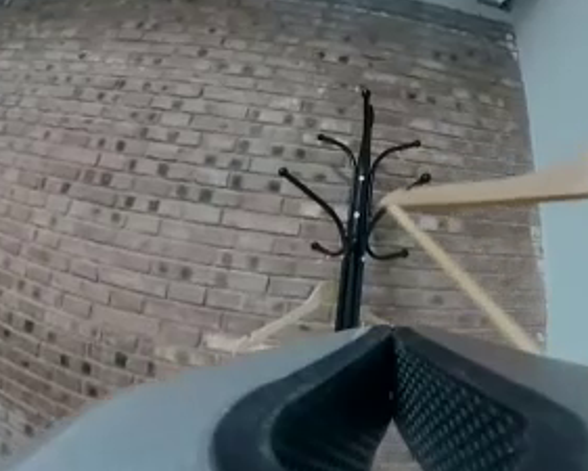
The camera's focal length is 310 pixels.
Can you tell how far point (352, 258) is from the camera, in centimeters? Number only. 69.2
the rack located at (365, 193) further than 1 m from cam Nope
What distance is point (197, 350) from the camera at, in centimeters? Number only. 90.7
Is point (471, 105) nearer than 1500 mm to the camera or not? Yep
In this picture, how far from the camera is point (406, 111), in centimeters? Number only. 98.0
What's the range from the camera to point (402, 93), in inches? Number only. 39.2
